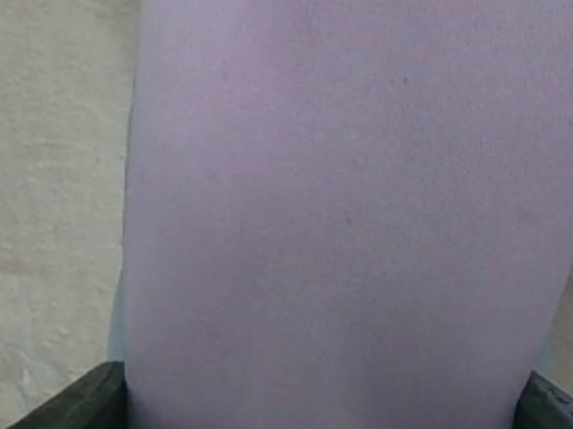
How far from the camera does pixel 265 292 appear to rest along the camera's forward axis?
0.392ft

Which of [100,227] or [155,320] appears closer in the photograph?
[155,320]

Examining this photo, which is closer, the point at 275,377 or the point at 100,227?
the point at 275,377

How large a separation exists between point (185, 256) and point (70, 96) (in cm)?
8.1

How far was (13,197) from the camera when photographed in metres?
0.199

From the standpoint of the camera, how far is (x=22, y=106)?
0.194 meters

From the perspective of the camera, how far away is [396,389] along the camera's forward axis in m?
0.122

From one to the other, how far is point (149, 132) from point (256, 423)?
41mm

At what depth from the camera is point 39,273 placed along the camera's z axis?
0.201 meters

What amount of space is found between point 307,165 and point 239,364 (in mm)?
28

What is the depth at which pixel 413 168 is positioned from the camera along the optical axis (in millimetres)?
114

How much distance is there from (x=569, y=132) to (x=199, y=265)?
5.1 cm

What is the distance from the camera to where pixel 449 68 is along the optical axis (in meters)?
0.111

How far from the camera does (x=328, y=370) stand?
122mm

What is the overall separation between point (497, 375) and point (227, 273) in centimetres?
3.9

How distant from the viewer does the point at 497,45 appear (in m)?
0.111

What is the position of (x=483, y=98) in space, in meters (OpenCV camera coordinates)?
(0.024, -0.014, 0.112)

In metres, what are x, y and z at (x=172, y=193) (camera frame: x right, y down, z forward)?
(-0.015, -0.003, 0.121)

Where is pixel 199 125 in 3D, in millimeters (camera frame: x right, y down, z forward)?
(-11, -11, 117)
